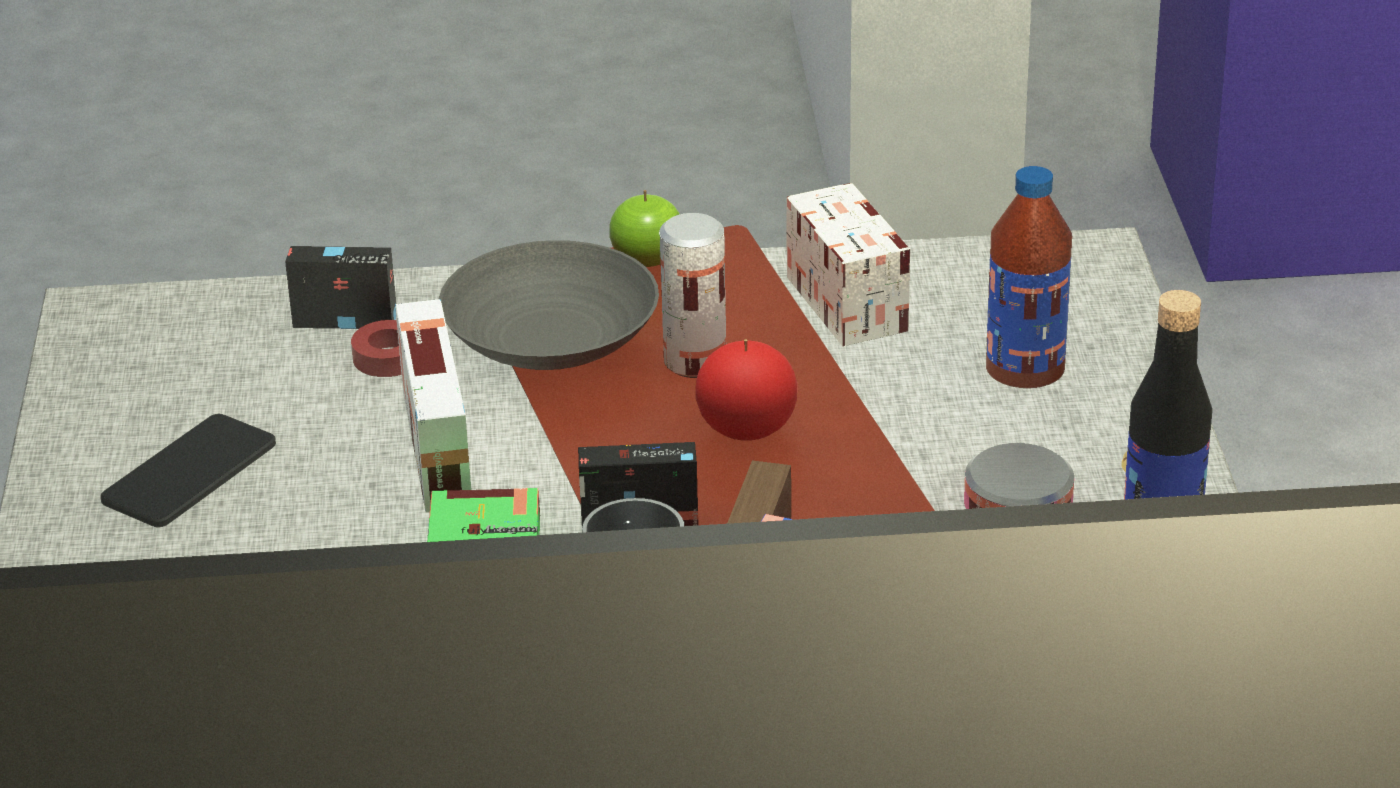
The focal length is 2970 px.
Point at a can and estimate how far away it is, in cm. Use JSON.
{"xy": [1017, 477], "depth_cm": 231.0}
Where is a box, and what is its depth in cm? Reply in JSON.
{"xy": [848, 264], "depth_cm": 249.2}
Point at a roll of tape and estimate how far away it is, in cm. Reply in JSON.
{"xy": [373, 350], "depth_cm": 251.1}
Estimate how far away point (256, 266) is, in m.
4.327
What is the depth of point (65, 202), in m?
4.496
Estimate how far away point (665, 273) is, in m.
2.451
